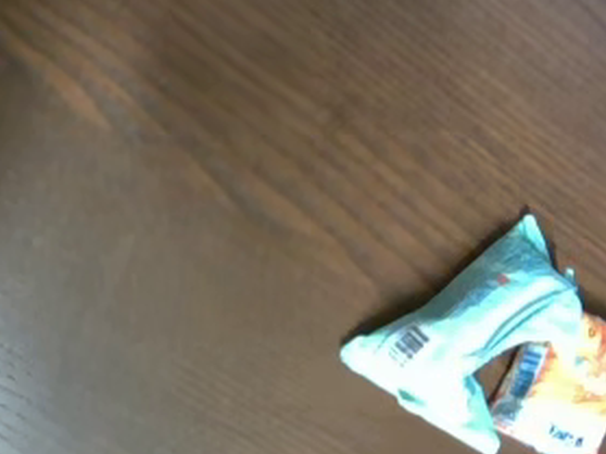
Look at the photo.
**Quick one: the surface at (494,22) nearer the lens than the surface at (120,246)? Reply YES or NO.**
NO

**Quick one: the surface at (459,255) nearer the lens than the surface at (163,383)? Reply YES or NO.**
NO

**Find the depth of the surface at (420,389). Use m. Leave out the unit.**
0.358

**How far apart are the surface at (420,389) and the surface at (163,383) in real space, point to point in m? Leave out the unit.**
0.126

